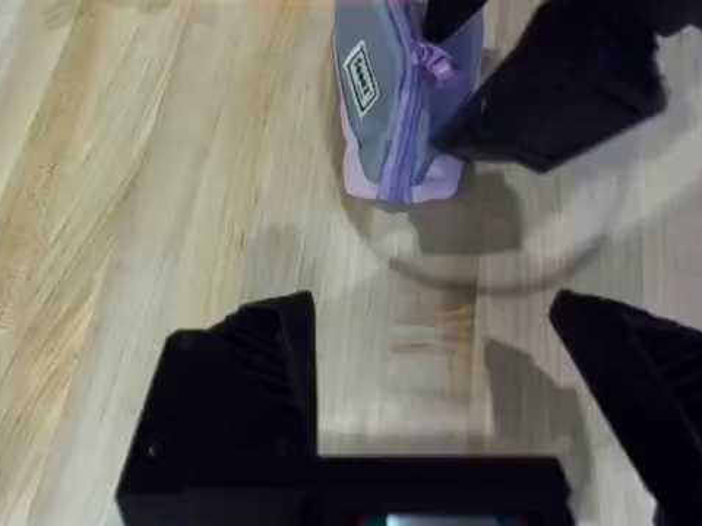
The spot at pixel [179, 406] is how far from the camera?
13.5 cm
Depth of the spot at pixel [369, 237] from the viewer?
33.1 cm
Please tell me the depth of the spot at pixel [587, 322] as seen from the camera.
19.2 cm
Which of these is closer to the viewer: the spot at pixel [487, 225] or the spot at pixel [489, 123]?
the spot at pixel [489, 123]
